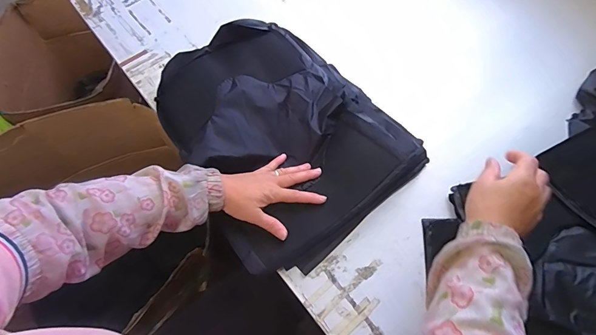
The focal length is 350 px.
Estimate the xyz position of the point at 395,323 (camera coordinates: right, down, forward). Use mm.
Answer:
(134, 214, 477)

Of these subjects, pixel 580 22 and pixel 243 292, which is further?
pixel 580 22

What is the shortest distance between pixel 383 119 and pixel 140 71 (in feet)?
1.59

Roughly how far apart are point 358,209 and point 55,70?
1.40 m

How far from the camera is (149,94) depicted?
2.182ft

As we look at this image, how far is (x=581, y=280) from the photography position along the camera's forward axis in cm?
44.9

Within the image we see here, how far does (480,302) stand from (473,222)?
9.5 cm

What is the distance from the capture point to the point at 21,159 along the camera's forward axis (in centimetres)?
87.0

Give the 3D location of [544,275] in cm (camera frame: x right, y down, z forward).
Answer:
(32.6, 14.2, 45.8)

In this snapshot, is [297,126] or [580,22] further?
[580,22]

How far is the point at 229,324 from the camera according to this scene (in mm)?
596

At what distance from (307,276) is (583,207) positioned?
1.325ft

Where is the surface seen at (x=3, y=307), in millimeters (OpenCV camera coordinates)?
(-244, 117, 288)

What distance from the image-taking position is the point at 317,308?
48.8 cm

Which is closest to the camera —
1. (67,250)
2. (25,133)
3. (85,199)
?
(67,250)

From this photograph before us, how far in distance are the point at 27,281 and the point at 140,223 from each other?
12.7 cm

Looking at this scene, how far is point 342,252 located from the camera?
522 mm

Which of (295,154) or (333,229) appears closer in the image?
(333,229)

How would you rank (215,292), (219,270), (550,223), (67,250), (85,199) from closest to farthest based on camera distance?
1. (67,250)
2. (85,199)
3. (550,223)
4. (215,292)
5. (219,270)

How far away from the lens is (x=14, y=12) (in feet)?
3.75

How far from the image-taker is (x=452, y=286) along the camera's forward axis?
0.35 meters

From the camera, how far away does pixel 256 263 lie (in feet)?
1.59

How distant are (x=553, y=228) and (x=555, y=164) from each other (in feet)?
0.37
